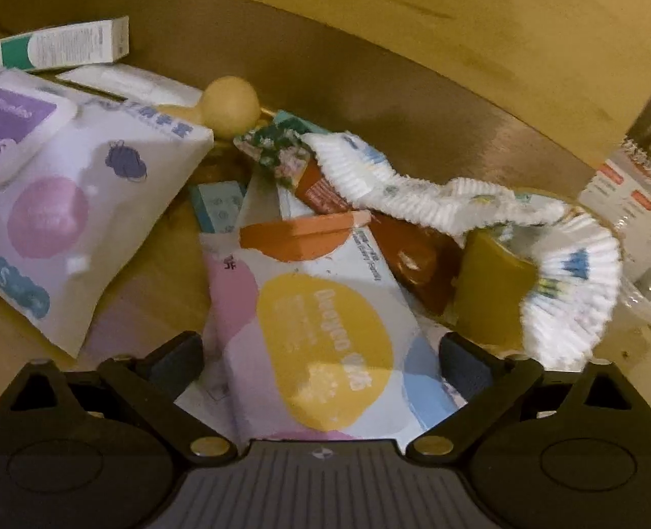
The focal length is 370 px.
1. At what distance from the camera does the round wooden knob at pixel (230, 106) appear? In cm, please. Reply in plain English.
Somewhere near 20.8 centimeters.
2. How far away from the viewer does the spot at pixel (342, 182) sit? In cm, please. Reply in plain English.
Maybe 20.9 centimeters.
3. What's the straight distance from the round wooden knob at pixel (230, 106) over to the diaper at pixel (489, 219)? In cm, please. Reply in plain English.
My estimate is 15.7 centimeters.
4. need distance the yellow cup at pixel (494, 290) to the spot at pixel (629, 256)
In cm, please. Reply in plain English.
It comes to 24.8 centimeters.
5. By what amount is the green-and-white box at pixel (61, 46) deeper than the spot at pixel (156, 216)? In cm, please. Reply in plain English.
Depth difference is 4.2 centimeters.
